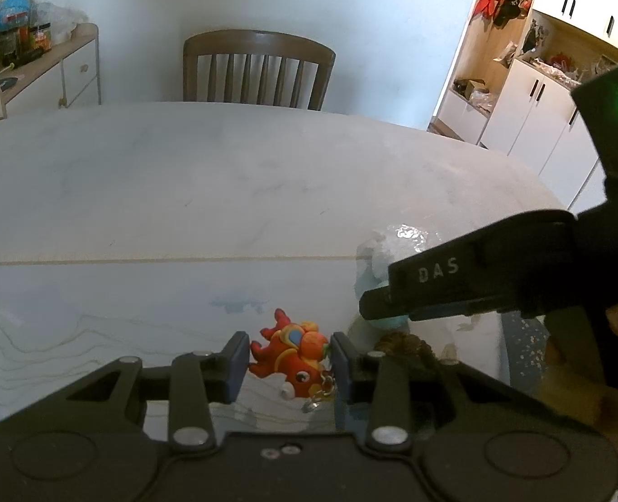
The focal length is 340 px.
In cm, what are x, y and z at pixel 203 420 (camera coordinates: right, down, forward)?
(-2.3, 3.6, 6.2)

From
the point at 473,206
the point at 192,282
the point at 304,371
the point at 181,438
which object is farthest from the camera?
the point at 473,206

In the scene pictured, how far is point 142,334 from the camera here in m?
0.148

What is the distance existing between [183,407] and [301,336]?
0.071 m

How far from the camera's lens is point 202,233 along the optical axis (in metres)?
0.222

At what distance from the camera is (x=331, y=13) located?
79.6 centimetres

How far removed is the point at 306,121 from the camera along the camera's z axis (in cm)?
46.9

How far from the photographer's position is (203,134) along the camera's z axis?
1.094 ft

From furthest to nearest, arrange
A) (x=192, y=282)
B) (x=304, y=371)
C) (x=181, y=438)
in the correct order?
(x=192, y=282), (x=304, y=371), (x=181, y=438)

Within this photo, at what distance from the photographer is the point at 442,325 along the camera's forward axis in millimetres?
235

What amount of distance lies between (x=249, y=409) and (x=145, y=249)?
11.5 centimetres

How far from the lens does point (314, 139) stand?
1.389 feet

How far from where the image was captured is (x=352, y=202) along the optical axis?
1.079ft

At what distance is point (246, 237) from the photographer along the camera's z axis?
0.238m

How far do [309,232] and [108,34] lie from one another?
36.67 inches

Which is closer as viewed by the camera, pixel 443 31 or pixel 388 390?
pixel 388 390

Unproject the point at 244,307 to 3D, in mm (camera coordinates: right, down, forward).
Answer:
(-38, 33, 189)

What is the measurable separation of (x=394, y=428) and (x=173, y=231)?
0.194 meters

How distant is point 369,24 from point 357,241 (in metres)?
0.883

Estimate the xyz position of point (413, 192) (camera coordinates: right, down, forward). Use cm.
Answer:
(12.8, -7.1, 38.7)

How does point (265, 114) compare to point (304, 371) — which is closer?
point (304, 371)

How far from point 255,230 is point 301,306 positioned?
7.3 cm

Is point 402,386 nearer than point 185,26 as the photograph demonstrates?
Yes
